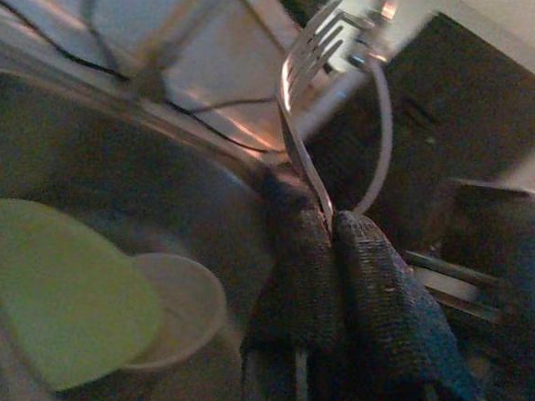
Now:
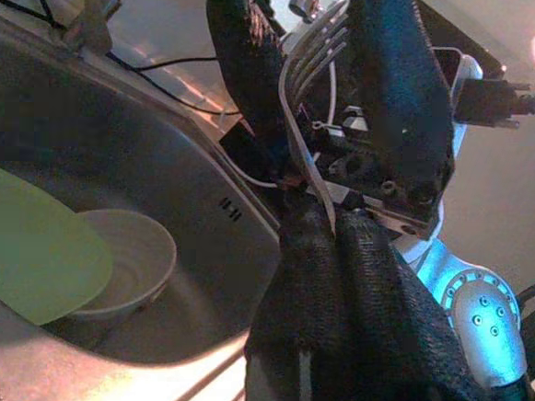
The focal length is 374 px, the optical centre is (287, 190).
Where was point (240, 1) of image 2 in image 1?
moved
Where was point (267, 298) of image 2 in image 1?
on the gripper
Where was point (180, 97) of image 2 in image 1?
[230, 137]
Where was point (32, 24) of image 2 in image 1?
[98, 78]
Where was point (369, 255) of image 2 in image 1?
on the gripper
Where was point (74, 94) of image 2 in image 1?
[131, 141]
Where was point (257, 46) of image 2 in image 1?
moved
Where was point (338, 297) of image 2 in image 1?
on the gripper
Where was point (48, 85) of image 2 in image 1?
[109, 134]
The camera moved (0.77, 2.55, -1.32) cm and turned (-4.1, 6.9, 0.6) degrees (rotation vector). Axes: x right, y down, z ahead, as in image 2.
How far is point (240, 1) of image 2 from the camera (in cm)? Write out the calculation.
Match in image 1: it moved, so can't triangulate
Estimated depth ≈ 11.8 cm
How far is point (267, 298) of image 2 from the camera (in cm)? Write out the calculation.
Match in image 1: it moves with the camera, so can't triangulate
Estimated depth ≈ 6.5 cm
